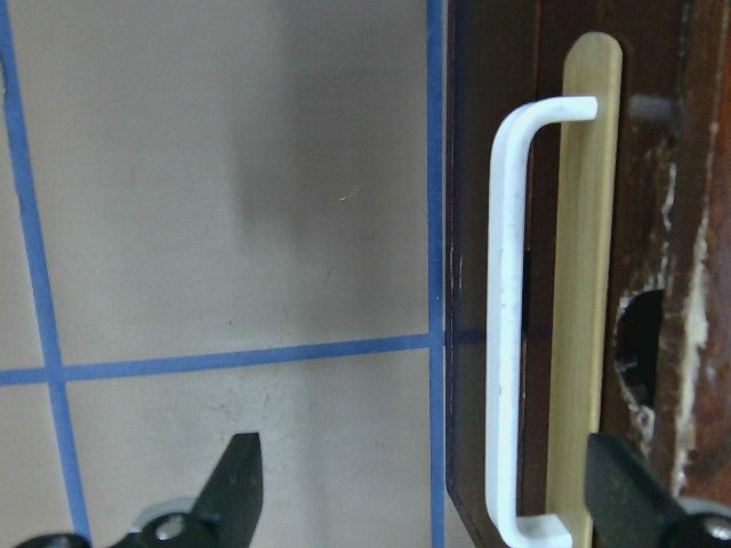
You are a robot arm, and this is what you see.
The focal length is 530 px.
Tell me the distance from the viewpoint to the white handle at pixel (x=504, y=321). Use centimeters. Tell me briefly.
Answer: The white handle at pixel (x=504, y=321) is at a depth of 18.2 centimeters.
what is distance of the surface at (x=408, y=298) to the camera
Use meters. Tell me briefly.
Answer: The depth of the surface at (x=408, y=298) is 0.344 meters.
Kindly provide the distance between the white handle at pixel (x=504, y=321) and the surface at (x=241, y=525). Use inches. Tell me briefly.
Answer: From the white handle at pixel (x=504, y=321) to the surface at (x=241, y=525) it is 4.1 inches.
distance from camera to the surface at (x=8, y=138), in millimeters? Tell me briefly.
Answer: The surface at (x=8, y=138) is at a depth of 287 millimeters.
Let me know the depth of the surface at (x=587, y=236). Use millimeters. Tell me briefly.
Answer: The z-distance from the camera to the surface at (x=587, y=236) is 178 millimeters.
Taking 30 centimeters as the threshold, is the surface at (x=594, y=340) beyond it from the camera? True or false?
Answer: False.
